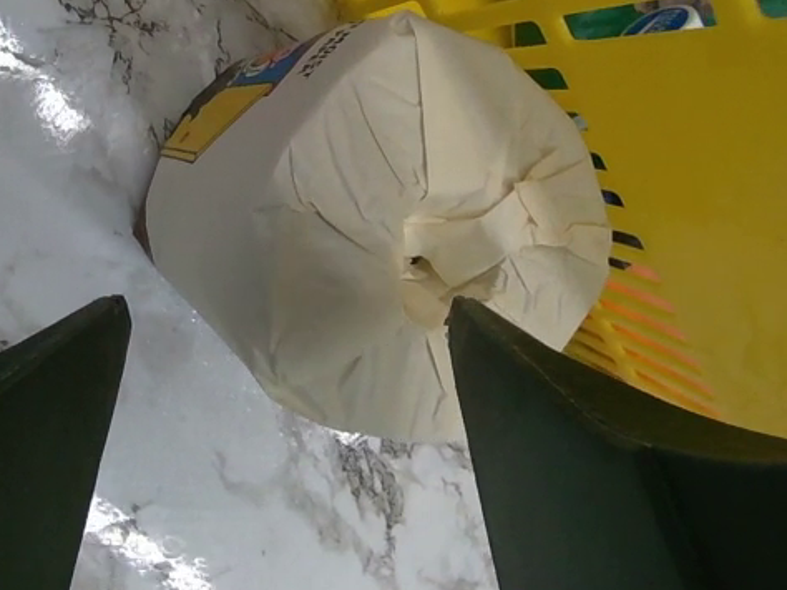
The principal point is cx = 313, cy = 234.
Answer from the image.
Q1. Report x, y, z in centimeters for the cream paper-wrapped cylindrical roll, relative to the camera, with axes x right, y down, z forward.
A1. (1.3, -1.4, 15.3)

